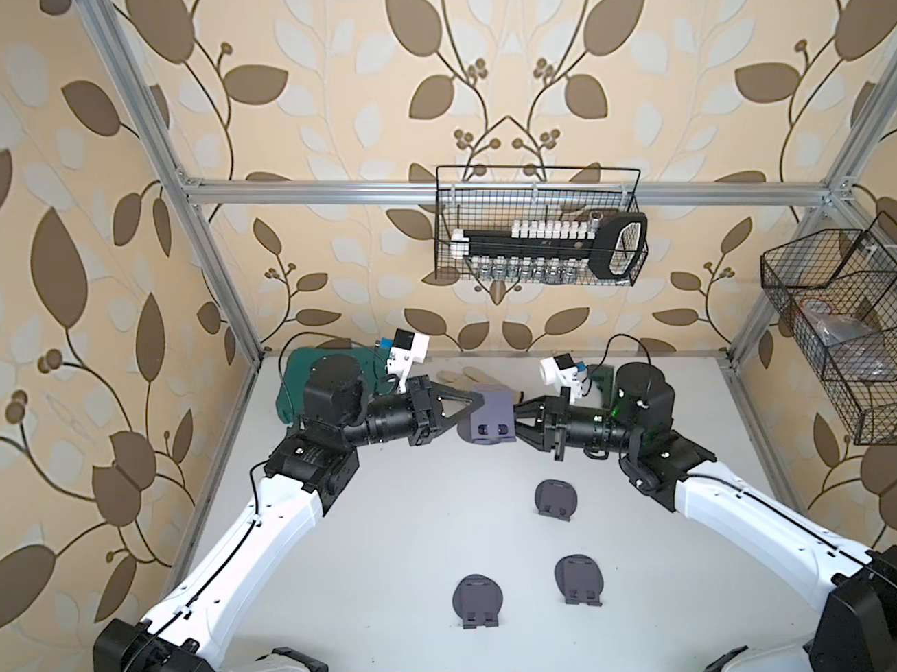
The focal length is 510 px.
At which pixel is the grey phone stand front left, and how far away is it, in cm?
(477, 600), 85.5 cm
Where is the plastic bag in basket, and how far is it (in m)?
(856, 350), 0.713 m
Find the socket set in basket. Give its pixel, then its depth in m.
(610, 245), 0.851 m
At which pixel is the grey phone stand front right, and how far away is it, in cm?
(578, 577), 88.0 cm
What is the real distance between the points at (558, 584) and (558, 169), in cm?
73.6
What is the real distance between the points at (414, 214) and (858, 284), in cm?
78.4
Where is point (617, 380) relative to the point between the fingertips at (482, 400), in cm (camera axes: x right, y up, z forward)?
16.1, 2.3, -6.1
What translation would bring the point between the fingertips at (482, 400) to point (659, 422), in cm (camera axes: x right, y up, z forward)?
21.1, -2.6, -6.0
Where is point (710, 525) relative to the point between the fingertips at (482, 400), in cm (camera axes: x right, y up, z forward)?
24.9, -13.9, -10.9
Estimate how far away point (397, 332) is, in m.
0.660
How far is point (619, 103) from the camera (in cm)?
82.8
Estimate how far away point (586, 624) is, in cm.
84.2
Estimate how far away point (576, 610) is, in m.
0.844
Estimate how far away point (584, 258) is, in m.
0.869
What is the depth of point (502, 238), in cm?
84.6
